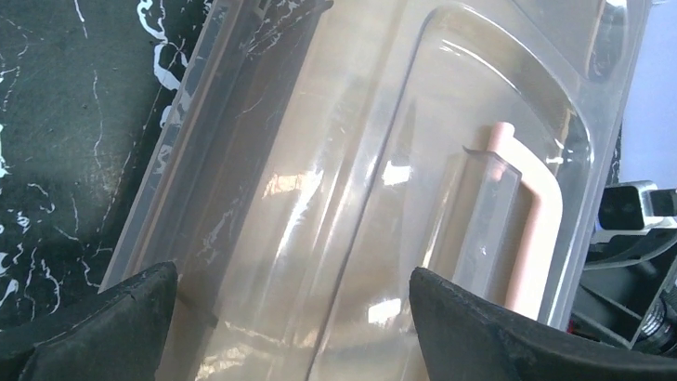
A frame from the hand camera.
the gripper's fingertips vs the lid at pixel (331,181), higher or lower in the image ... lower
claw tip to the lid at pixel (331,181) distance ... 4 centimeters
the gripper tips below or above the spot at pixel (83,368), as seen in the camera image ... above
